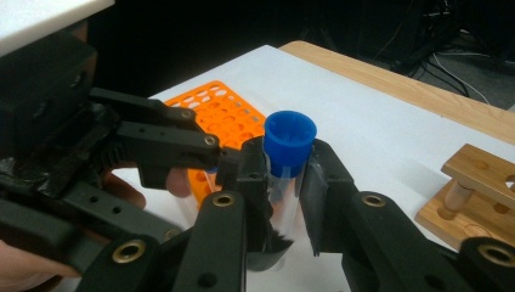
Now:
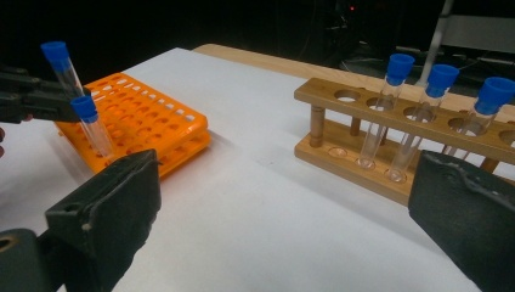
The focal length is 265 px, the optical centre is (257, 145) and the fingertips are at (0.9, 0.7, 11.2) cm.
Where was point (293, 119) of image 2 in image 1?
[408, 165]
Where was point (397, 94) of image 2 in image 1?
out of view
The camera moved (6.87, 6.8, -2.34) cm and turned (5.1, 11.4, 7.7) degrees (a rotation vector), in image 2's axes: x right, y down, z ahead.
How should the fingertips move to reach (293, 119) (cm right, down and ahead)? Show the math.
In image 1: (408, 165)
Lens distortion: small
Without the rotation = (408, 165) rotated by (-5.1, -11.4, -7.7) degrees = (348, 171)
Shift in x = 348 − 293 = 55 px
Pixels from centre = 348 − 257 = 91 px
Depth = (focal length × move right − pixels from centre × move ahead) ÷ shift = (265 × 6.87 − 91 × (-2.34)) ÷ 55 = (1820.55 − (-212.94)) ÷ 55 = 2033.49 ÷ 55 = 37.0 cm
Right of the camera = (x − centre x) × depth ÷ focal length = (293 − 257) × 37.0 ÷ 265 = 5.0 cm
Down from the camera = (y − centre y) × depth ÷ focal length = (119 − 145) × 37.0 ÷ 265 = -3.6 cm
From the fingertips = (right, down, depth) − fingertips = (5.0, -3.6, 37.0) − (0.9, 0.7, 11.2) = (4.1, -4.3, 25.8) cm
Would closing now pinch that exact spot? no
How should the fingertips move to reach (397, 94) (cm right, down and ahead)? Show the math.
In image 1: out of view, so can't triangulate
Depth ≈ 20.7 cm
Right of the camera ≈ 11.1 cm
Down from the camera ≈ -4.0 cm
From the fingertips = (right, down, depth) − fingertips = (11.1, -4.0, 20.7) − (0.9, 0.7, 11.2) = (10.2, -4.7, 9.5) cm
Would closing now pinch that exact spot? no
